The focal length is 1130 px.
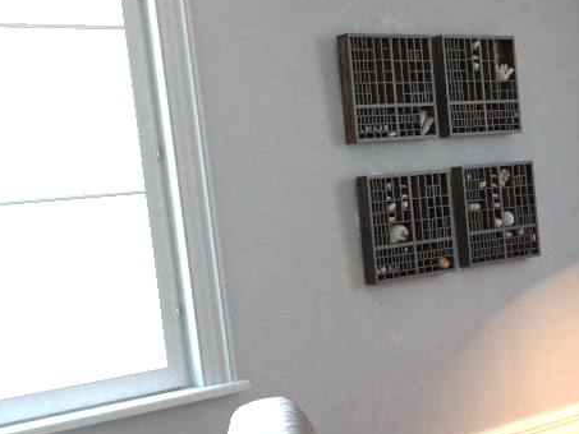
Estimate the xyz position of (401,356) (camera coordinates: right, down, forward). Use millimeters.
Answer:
(434, 547, 4481)

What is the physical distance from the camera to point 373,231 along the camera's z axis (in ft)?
14.3

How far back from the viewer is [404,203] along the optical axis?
4.49 m

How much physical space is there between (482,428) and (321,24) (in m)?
1.78

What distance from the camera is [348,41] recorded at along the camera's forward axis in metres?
4.35

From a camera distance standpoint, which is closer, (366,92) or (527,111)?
(366,92)

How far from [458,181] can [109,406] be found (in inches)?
73.4

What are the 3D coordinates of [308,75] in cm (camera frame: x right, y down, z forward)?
(7, -53, 430)

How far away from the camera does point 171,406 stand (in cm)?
365

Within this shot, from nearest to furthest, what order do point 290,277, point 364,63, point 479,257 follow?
point 290,277
point 364,63
point 479,257

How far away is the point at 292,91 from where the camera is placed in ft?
13.9

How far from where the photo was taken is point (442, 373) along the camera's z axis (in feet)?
15.2

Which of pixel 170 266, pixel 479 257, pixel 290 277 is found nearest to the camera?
pixel 170 266

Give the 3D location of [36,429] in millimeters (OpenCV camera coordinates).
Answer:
(-754, 637, 3313)

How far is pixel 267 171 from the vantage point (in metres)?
4.12

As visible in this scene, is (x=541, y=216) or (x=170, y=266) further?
(x=541, y=216)

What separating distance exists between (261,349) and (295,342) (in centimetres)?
17

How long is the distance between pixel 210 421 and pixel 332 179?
1069 millimetres

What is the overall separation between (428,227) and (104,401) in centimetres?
159

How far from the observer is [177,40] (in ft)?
12.7

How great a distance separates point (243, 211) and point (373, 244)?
1.94 feet

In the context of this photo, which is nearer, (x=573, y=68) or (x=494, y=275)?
(x=494, y=275)

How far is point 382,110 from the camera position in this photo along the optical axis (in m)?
4.46
